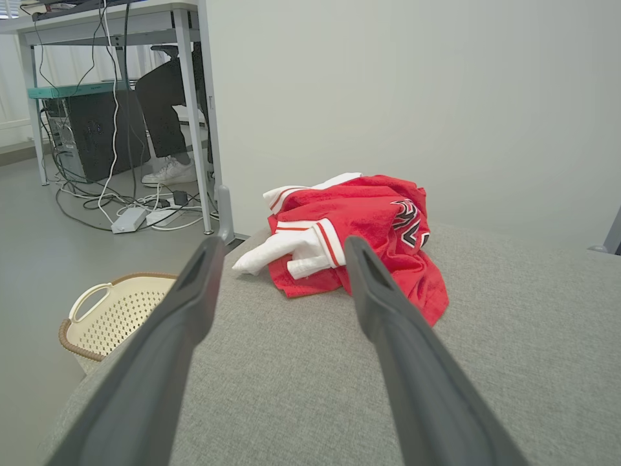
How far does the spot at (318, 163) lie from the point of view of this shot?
85.2 cm.
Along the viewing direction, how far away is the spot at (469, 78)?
64.9 cm.
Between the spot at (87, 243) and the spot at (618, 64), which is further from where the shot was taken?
The spot at (87, 243).
